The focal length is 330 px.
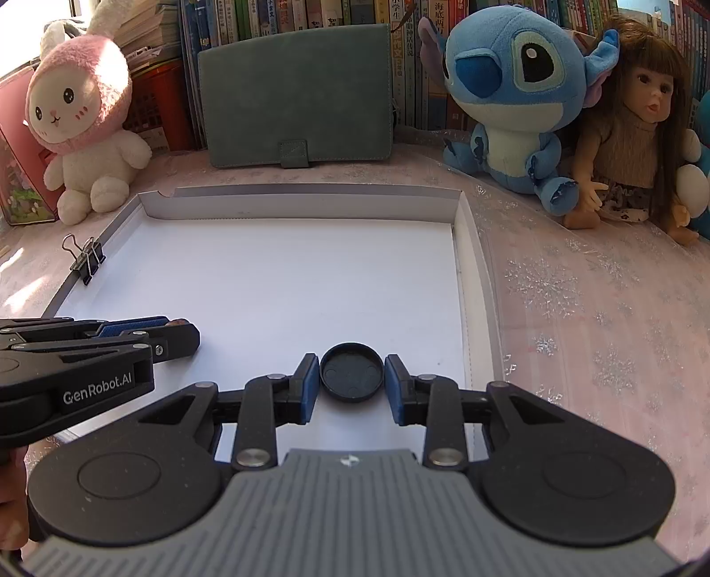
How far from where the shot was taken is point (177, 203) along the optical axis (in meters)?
0.272

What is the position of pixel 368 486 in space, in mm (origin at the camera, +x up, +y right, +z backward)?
(-35, 3, -49)

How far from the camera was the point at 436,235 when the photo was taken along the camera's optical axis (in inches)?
9.52

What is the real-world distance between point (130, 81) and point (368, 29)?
278 mm

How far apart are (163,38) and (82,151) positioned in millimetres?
171

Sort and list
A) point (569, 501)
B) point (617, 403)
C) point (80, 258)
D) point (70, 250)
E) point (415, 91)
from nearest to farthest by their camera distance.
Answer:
1. point (569, 501)
2. point (617, 403)
3. point (80, 258)
4. point (70, 250)
5. point (415, 91)

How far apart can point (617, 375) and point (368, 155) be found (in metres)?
0.299

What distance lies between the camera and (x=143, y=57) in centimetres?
27.7

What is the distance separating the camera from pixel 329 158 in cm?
33.5

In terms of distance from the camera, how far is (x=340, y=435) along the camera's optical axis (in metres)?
0.150

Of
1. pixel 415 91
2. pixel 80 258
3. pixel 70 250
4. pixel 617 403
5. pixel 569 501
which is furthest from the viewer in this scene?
pixel 415 91

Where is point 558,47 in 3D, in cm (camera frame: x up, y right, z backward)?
(18.6, 16.4, -17.2)

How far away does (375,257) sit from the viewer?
23.1 centimetres

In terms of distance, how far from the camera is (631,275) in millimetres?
210

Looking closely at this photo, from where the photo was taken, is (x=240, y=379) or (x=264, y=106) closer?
(x=240, y=379)

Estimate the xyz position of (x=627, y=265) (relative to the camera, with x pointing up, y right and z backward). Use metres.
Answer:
(0.015, 0.246, -0.218)

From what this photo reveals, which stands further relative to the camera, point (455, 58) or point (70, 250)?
point (70, 250)

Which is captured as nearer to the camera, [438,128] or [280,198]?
[280,198]

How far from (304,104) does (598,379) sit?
1.145ft

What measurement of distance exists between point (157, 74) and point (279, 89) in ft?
0.603

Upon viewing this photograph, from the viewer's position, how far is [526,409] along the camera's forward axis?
0.243 ft

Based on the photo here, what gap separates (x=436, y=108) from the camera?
1.206 feet

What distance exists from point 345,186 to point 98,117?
0.990ft
